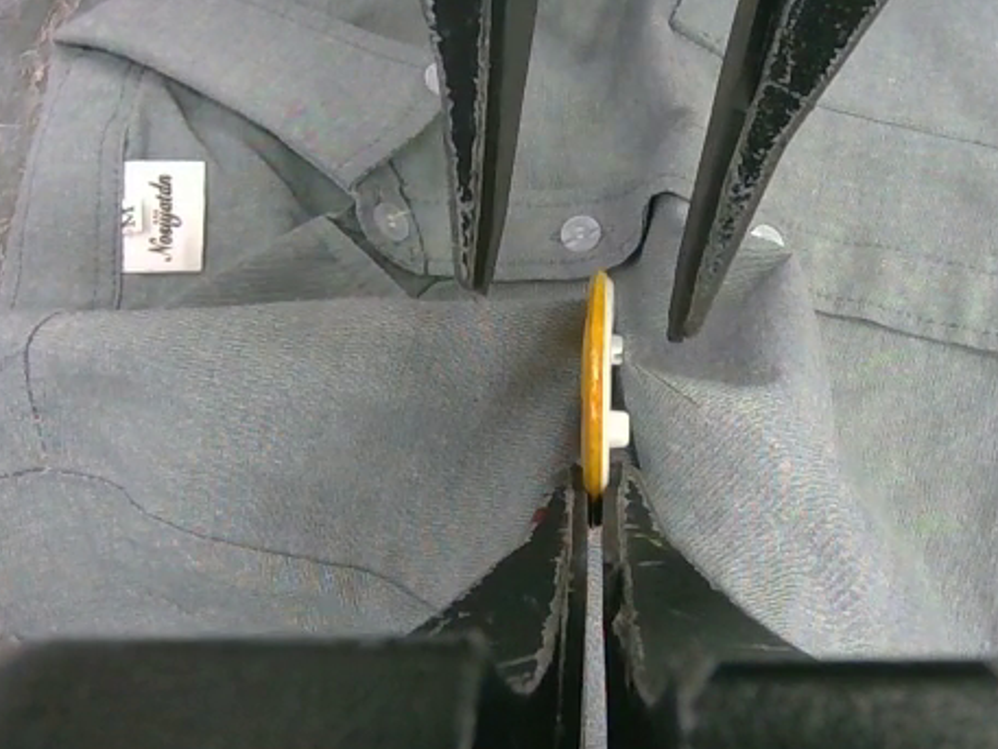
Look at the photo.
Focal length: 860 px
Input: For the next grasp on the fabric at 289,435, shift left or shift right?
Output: Left
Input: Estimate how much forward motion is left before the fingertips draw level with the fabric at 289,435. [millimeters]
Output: 19 mm
